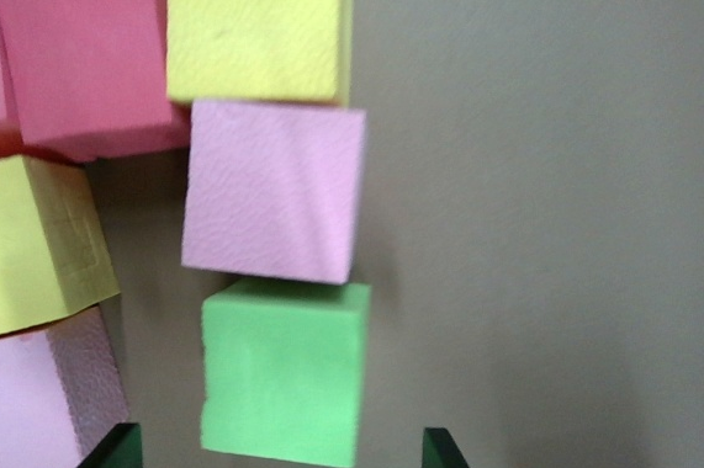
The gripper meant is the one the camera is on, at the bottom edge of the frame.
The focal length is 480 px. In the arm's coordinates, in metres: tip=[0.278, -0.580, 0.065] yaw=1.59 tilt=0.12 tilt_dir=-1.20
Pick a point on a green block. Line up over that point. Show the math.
Green block: at (285, 371)
Going straight down, the gripper lands at: (287, 440)
Gap right in the picture: about 0.000 m
Gap up in the picture: about 0.026 m
Picture right, in the arm's axes = (cos(yaw), sin(yaw)) = (cos(1.59), sin(1.59)) = (-0.019, 1.000)
Picture up, in the arm's axes = (-sin(yaw), cos(yaw)) = (-1.000, -0.019)
Move = gap right * picture right + gap up * picture up = 0.000 * (-0.019, 1.000) + 0.026 * (-1.000, -0.019) = (-0.026, 0.000) m
New position = tip + move = (0.278, -0.580) + (-0.026, 0.000) = (0.252, -0.580) m
Distance to move = sqrt((-0.026)^2 + 0.000^2) = 0.026 m
Lined up before the move (within 0.02 m)? 0.026 >= 0.02, so no
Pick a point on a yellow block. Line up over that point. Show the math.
Yellow block: at (258, 32)
Going straight down, the gripper lands at: (287, 440)
Gap right in the picture: about -0.005 m
Gap up in the picture: about 0.140 m
Picture right, in the arm's axes = (cos(yaw), sin(yaw)) = (cos(1.59), sin(1.59)) = (-0.019, 1.000)
Picture up, in the arm's axes = (-sin(yaw), cos(yaw)) = (-1.000, -0.019)
Move = gap right * picture right + gap up * picture up = -0.005 * (-0.019, 1.000) + 0.140 * (-1.000, -0.019) = (-0.140, -0.008) m
New position = tip + move = (0.278, -0.580) + (-0.140, -0.008) = (0.138, -0.588) m
Distance to move = sqrt((-0.140)^2 + (-0.008)^2) = 0.140 m
Lined up before the move (within 0.02 m)? 0.140 >= 0.02, so no
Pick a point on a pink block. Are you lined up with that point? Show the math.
Pink block: at (273, 192)
Going straight down, the gripper lands at: (287, 440)
Gap right in the picture: about -0.003 m
Gap up in the picture: about 0.088 m
Picture right, in the arm's axes = (cos(yaw), sin(yaw)) = (cos(1.59), sin(1.59)) = (-0.019, 1.000)
Picture up, in the arm's axes = (-sin(yaw), cos(yaw)) = (-1.000, -0.019)
Move = gap right * picture right + gap up * picture up = -0.003 * (-0.019, 1.000) + 0.088 * (-1.000, -0.019) = (-0.088, -0.005) m
New position = tip + move = (0.278, -0.580) + (-0.088, -0.005) = (0.190, -0.585) m
Distance to move = sqrt((-0.088)^2 + (-0.005)^2) = 0.088 m
Lined up (within 0.02 m)? 0.088 >= 0.02, so no
